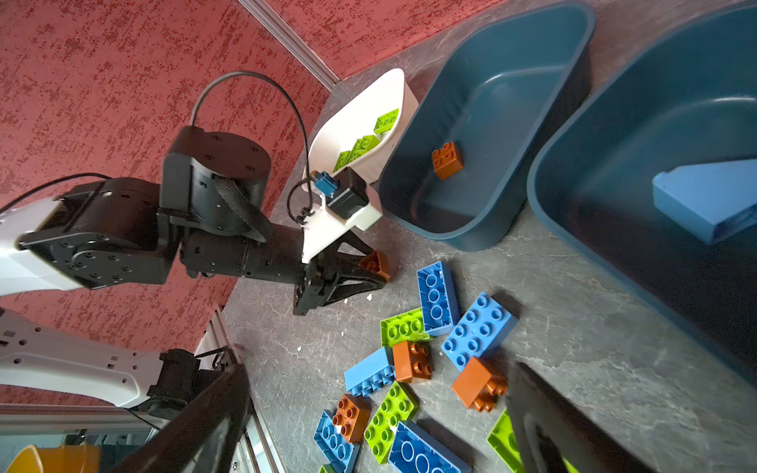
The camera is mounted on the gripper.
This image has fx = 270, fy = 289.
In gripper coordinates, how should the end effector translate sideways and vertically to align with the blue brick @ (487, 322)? 100 mm right, then 82 mm down.
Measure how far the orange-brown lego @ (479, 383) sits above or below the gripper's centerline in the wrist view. 103 mm down.
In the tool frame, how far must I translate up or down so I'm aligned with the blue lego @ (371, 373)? 160 mm down.
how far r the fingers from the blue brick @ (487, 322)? ~169 mm.
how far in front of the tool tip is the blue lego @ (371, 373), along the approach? ~121 mm.
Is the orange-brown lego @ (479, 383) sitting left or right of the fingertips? Right.
